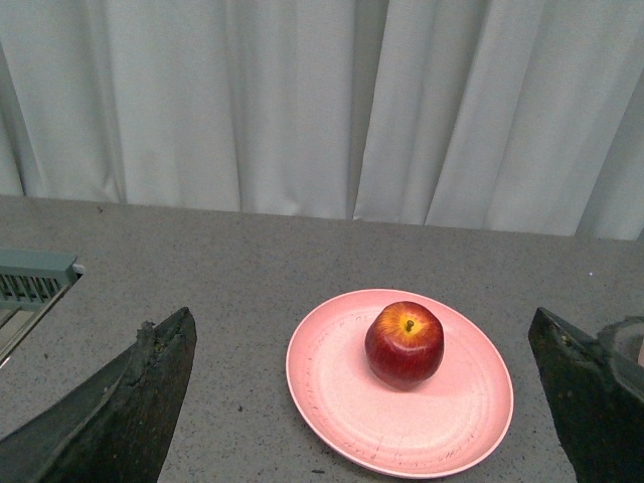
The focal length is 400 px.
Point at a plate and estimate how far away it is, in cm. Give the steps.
Position in the image: (342, 404)
Endpoints: (289, 343), (509, 423)
Apparent size = sqrt((509 - 289)^2 + (423 - 343)^2) = 234 px
Actual size ≈ 22.4 cm
Depth = focal length * actual size / apparent size = 400 * 22.4 / 234 = 38.3 cm
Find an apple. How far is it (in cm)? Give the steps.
Position in the image: (404, 344)
Endpoints: (380, 378), (430, 312)
Apparent size = sqrt((430 - 380)^2 + (378 - 312)^2) = 83 px
Actual size ≈ 8.2 cm
Depth = focal length * actual size / apparent size = 400 * 8.2 / 83 = 39.5 cm
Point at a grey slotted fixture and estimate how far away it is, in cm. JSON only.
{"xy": [35, 276], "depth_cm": 57.2}
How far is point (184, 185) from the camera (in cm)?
70.6
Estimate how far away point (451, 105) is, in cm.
60.2
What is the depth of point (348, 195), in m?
0.696
